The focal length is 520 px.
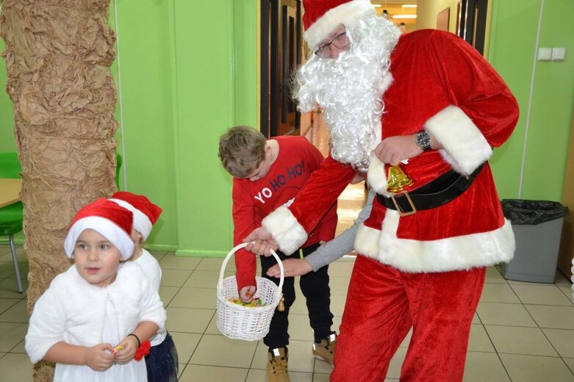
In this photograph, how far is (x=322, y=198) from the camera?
6.62ft

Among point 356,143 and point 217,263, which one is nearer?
point 356,143

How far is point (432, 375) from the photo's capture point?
166 centimetres

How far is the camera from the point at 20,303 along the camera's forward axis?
3.48 meters

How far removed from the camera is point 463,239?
5.24ft

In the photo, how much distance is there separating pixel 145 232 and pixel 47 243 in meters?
0.39

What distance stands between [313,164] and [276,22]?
8.66 ft

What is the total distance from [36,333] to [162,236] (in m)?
3.02

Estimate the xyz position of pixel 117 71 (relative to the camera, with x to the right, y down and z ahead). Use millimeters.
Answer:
(-1375, -967, 4219)

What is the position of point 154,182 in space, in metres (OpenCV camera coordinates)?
(-1.11, -0.07, 4.38)

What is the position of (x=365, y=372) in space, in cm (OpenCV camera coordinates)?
(27, 62, 178)

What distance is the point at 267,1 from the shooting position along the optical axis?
3.93 m

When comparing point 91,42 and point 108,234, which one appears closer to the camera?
point 108,234

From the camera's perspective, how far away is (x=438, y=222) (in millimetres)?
1607

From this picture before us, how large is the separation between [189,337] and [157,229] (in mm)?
1631

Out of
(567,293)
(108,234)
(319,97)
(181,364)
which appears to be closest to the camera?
(108,234)

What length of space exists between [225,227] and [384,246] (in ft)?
8.94

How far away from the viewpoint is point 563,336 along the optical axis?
303cm

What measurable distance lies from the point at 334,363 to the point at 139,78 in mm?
3115

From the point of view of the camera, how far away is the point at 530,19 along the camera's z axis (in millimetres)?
3764

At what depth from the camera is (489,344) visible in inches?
115

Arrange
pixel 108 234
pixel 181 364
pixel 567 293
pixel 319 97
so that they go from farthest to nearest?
pixel 567 293, pixel 181 364, pixel 319 97, pixel 108 234

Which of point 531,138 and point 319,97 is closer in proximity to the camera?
point 319,97
